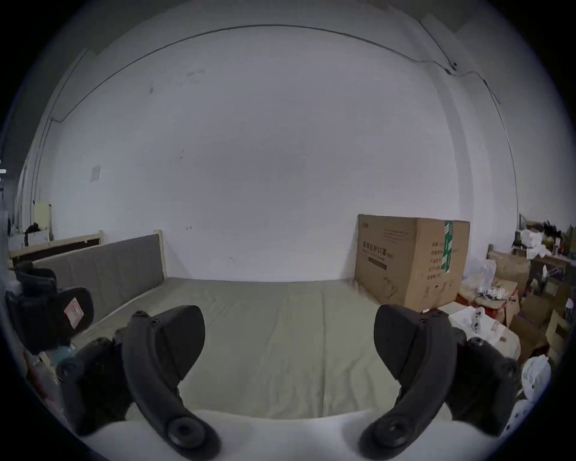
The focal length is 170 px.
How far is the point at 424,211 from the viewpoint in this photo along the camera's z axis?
118.3 cm

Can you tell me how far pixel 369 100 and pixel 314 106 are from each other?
50.5cm

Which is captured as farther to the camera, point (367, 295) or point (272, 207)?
point (272, 207)

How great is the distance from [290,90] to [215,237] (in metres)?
1.250

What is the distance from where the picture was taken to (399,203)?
117.3cm

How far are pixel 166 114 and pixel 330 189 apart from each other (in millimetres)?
1535

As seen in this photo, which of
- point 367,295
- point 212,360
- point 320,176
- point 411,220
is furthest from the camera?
point 320,176

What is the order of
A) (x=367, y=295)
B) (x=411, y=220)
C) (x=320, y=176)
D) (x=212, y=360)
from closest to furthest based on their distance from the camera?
(x=212, y=360)
(x=411, y=220)
(x=367, y=295)
(x=320, y=176)

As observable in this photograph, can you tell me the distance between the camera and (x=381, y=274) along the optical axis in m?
0.877

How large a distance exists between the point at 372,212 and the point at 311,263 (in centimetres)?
59.8

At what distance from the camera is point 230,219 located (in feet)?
3.712

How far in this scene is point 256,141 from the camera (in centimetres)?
107.5

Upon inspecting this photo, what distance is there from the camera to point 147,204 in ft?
3.507

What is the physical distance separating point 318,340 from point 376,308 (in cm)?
41.6

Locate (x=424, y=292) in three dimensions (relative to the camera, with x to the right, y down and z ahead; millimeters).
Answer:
(685, 308, 640)

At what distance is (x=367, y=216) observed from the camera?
108.3cm

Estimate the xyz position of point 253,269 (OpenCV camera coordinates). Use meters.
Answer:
(-0.246, 0.274, 1.176)

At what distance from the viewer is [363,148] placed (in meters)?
1.108

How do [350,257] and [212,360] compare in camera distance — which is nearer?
[212,360]

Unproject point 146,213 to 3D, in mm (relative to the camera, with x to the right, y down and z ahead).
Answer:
(-1155, -141, 1076)

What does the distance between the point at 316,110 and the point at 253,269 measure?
1.267 meters

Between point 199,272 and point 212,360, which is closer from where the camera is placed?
point 212,360

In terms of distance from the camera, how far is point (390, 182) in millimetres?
1150
